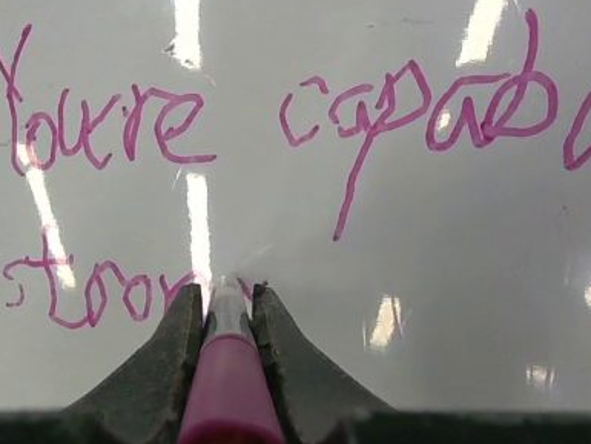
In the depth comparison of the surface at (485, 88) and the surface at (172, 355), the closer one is the surface at (172, 355).
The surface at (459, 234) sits 19.8 centimetres from the camera.
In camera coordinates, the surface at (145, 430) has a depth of 6.8 centimetres.
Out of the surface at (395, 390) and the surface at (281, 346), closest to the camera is the surface at (281, 346).
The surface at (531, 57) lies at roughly 18.4 centimetres from the camera.
